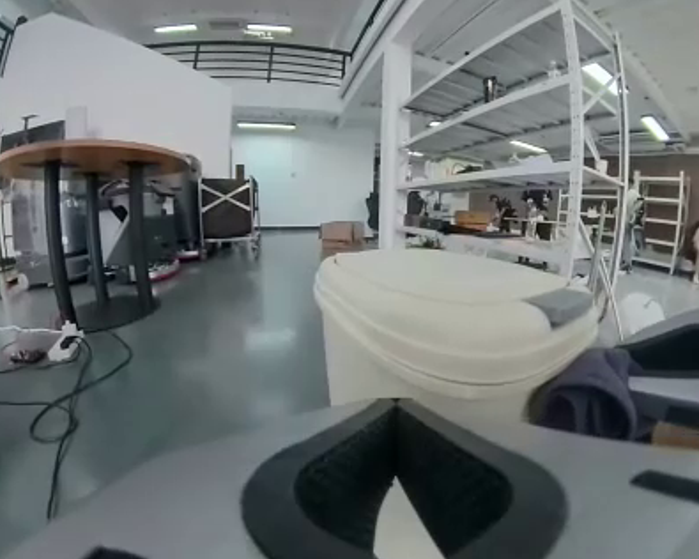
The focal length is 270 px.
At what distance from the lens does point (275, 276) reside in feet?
6.244

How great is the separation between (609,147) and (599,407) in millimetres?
6908

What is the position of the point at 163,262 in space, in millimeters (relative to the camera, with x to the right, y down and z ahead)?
(-1421, -115, 1875)

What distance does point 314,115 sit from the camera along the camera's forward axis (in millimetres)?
4823

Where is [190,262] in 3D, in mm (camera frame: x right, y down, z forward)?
(-1506, -146, 2387)

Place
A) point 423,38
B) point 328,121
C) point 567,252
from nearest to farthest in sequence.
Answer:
1. point 567,252
2. point 423,38
3. point 328,121

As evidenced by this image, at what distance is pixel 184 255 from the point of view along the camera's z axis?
239.4 cm

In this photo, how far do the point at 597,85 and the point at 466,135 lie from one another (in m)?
2.146

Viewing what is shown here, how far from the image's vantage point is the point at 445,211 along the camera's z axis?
2.297 meters

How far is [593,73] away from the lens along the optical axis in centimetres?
174.1

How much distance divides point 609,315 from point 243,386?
1871 mm

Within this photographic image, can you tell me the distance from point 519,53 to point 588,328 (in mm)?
1988

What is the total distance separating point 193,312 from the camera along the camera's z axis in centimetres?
126.2

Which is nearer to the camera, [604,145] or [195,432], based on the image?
[195,432]

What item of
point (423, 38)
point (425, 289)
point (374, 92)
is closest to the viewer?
point (425, 289)

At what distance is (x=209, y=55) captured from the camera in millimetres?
3800

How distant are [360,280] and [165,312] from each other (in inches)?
55.41

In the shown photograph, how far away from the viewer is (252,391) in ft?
2.372

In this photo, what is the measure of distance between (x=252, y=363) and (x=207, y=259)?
6.667 ft

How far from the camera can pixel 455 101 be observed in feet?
6.850

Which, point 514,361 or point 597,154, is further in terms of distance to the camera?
point 597,154

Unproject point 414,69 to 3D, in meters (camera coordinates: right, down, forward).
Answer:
(0.765, -2.713, 2.807)

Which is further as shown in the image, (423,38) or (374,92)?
(374,92)
